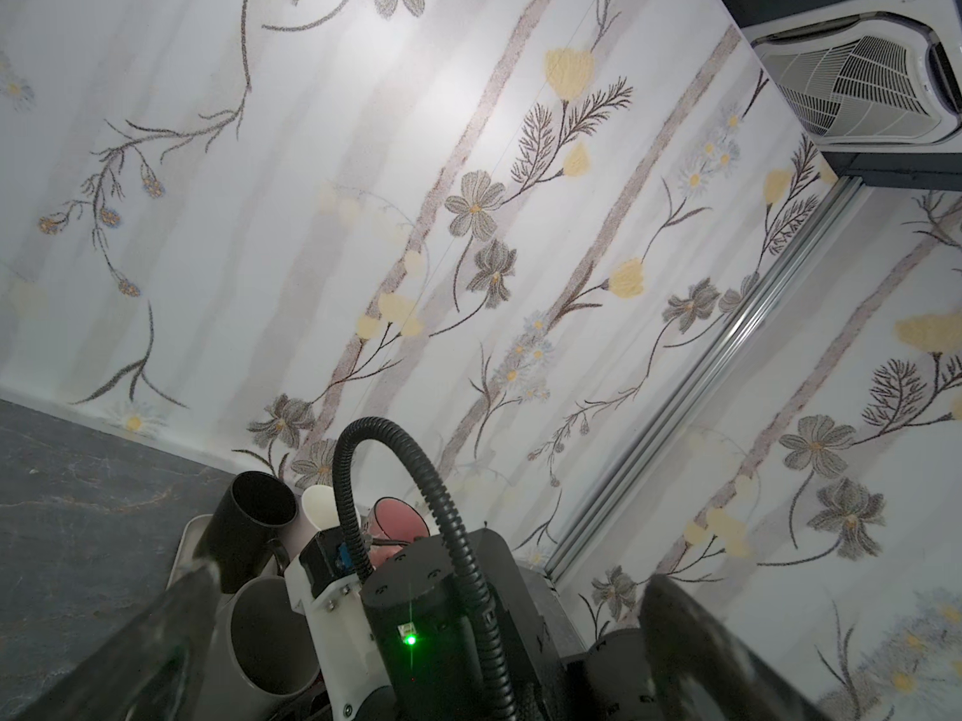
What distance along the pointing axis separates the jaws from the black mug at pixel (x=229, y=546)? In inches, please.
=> approx. 10.2 in
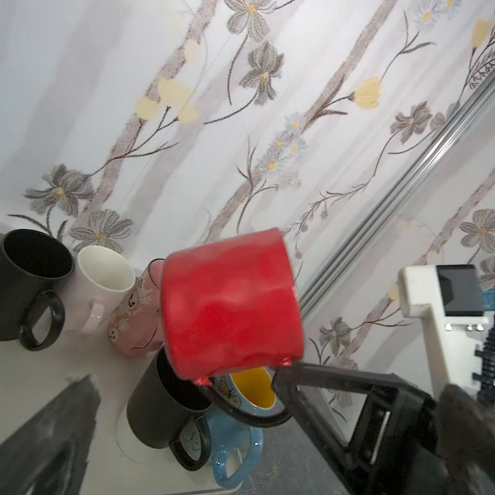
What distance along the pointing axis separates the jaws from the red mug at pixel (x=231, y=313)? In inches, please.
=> approx. 3.8 in
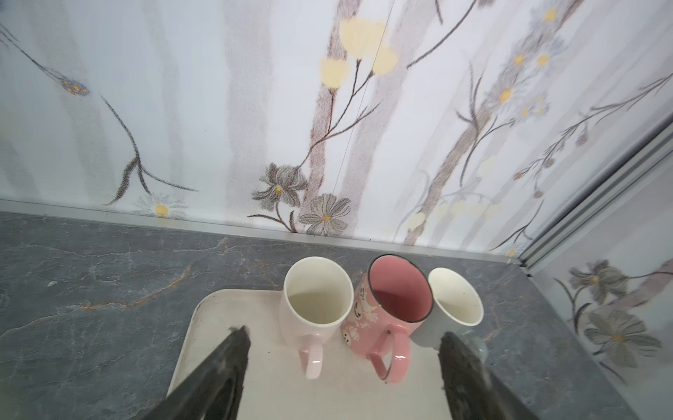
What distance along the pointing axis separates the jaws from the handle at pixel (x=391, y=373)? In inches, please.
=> approx. 3.1 in
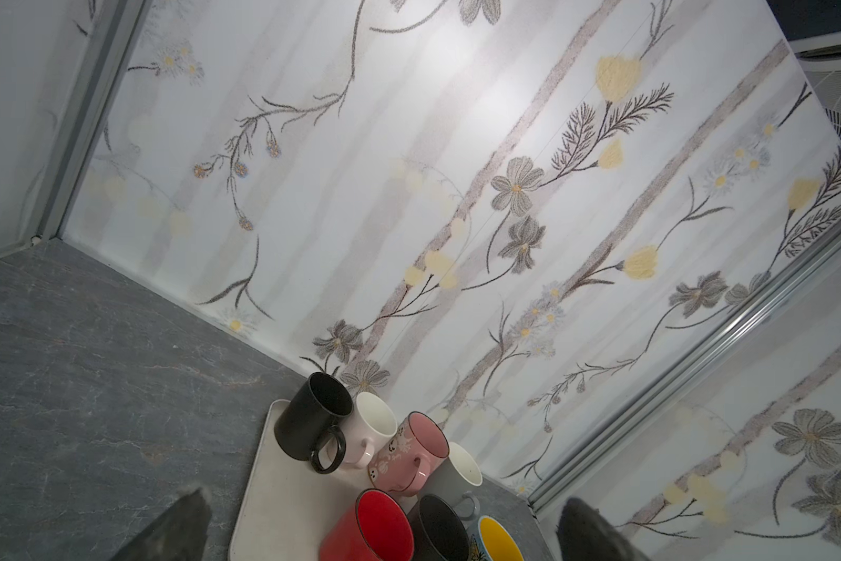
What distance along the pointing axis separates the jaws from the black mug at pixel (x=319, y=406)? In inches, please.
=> approx. 12.7 in
